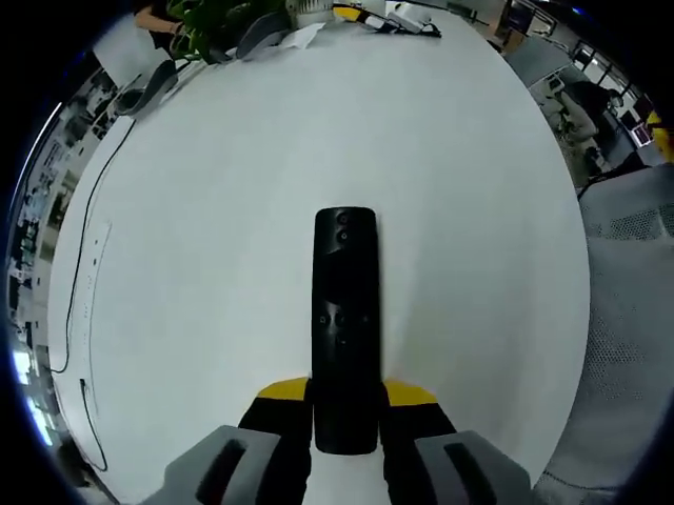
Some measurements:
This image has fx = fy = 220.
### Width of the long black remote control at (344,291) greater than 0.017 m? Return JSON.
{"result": true}

